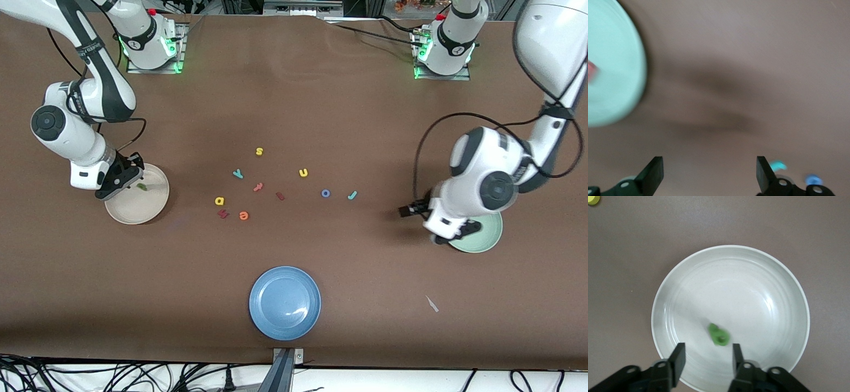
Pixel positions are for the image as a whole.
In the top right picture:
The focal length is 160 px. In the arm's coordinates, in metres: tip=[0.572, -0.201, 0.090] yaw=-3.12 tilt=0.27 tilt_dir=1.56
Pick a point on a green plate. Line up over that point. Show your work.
Green plate: pixel (612, 61)
Where the gripper would land: (714, 116)
Offset right in the image ≈ -0.138 m
Offset up in the image ≈ 0.093 m
Image right, in the arm's axes = (cos(yaw), sin(yaw)) = (cos(-3.12), sin(-3.12)) = (-1.000, -0.022)
Image up, in the arm's axes = (-sin(yaw), cos(yaw)) = (0.022, -1.000)
Move = offset right × image right + offset up × image up = -0.138 × (-1.000, -0.022) + 0.093 × (0.022, -1.000) = (0.140, -0.090) m
New position = tip + move = (0.572, -0.201) + (0.140, -0.090) = (0.712, -0.291) m
Length of the move = √(0.140² + (-0.090)²) = 0.166 m
Lined up before moving (within 0.02 m)? 0.166 ≥ 0.02, so no
